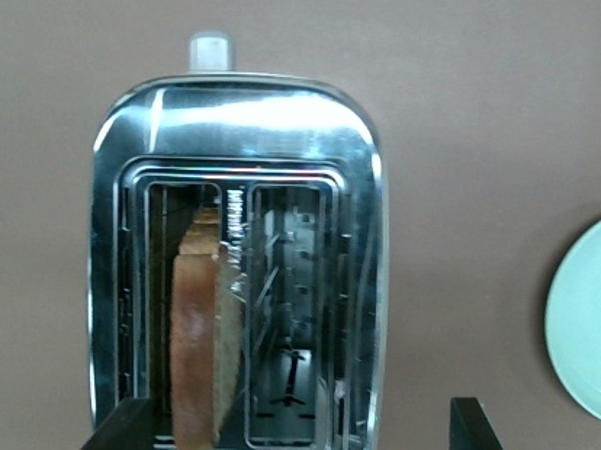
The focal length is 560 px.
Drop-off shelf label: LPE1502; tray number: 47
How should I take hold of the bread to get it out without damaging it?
Grip it gently and lift straight up.

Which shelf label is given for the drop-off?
The drop-off shelf label is LPE1502.

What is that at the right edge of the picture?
It's a pale mint-green round object, like a plate, only partly in view.

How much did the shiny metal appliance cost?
Can't tell from the photo.

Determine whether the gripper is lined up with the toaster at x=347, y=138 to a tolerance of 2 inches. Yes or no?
no

